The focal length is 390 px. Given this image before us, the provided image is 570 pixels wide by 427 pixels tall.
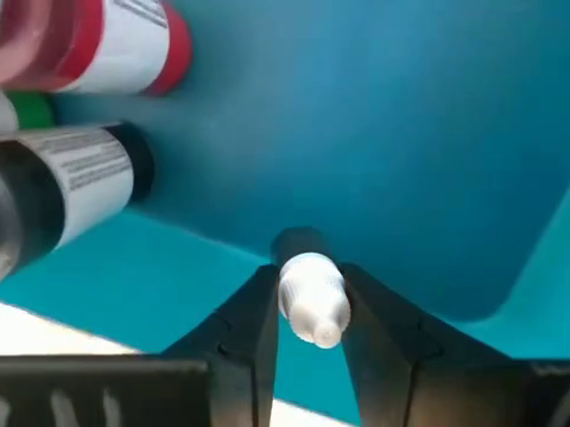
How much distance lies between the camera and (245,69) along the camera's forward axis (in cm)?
14.0

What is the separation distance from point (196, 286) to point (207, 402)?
0.091m

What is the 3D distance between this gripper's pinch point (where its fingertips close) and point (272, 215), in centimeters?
5.0

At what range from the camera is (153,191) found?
0.512 feet

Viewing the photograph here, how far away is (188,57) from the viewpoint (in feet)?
0.440

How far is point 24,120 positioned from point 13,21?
0.080m

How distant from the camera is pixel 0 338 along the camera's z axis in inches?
7.35

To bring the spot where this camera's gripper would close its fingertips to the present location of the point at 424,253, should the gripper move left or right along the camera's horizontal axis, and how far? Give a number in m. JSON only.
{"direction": "right", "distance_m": 0.047}

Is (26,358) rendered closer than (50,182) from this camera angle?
Yes

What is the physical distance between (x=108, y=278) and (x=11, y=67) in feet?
0.217

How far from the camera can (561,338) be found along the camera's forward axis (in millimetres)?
125

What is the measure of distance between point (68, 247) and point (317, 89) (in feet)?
0.333

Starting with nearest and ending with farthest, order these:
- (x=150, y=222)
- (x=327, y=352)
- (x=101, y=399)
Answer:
(x=101, y=399), (x=327, y=352), (x=150, y=222)

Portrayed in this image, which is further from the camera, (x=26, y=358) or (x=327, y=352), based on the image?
(x=327, y=352)

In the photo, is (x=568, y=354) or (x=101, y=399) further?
(x=568, y=354)

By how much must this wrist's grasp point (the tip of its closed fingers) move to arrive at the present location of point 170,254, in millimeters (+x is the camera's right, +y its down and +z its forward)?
(-49, -5, 29)

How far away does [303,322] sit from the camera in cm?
8.5

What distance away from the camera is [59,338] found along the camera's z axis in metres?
0.182

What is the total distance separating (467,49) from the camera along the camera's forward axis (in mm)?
132

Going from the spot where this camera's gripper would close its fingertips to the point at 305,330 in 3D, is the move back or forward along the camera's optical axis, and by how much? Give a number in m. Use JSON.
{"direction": "back", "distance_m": 0.025}

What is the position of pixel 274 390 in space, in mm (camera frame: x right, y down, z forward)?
(-3, 46, 99)

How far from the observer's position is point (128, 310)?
106 millimetres

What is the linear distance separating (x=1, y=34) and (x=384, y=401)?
0.094 meters

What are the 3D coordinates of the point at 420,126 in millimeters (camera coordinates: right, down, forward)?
(49, -32, 140)

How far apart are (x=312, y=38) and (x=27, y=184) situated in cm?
10.1

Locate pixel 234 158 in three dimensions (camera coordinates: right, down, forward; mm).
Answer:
(-20, -21, 150)

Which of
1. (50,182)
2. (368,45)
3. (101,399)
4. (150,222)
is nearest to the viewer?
(101,399)
